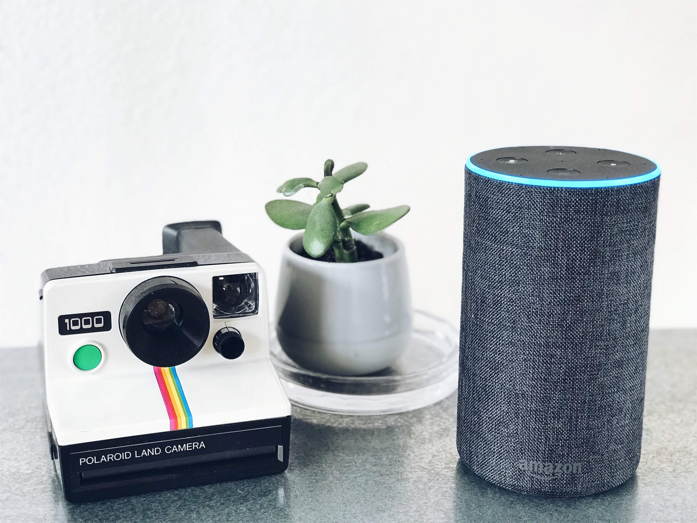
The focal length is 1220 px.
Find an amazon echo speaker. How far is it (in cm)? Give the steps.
Pixel: (555, 316)
Endpoints: (546, 492), (563, 146)
Span in pixels = √((563 - 546)² + (492 - 146)²) = 346 px
Real span ≈ 15.2 cm
Distance from the camera = focal length × real span / span in pixels = 1220 × 15.2 / 346 = 53.6 cm
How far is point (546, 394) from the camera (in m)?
0.540
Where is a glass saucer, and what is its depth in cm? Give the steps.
Pixel: (384, 385)
Endpoints: (286, 393), (456, 361)
Span in pixels = √((456 - 286)² + (393 - 361)²) = 173 px
Real span ≈ 9.2 cm
Distance from the camera = focal length × real span / span in pixels = 1220 × 9.2 / 173 = 64.9 cm
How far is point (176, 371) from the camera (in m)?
0.580
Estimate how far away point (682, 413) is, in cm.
64.6
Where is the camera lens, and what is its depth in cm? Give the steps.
Pixel: (164, 321)
Endpoints: (135, 286), (194, 355)
Span in pixels = √((194 - 135)² + (355 - 286)²) = 91 px
Real span ≈ 4.2 cm
Distance from the camera = focal length × real span / span in pixels = 1220 × 4.2 / 91 = 56.3 cm
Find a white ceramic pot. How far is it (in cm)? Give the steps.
Pixel: (344, 310)
Endpoints: (276, 326), (410, 291)
Span in pixels = √((410 - 276)² + (326 - 291)²) = 138 px
Real span ≈ 7.2 cm
Distance from the camera = focal length × real span / span in pixels = 1220 × 7.2 / 138 = 63.7 cm
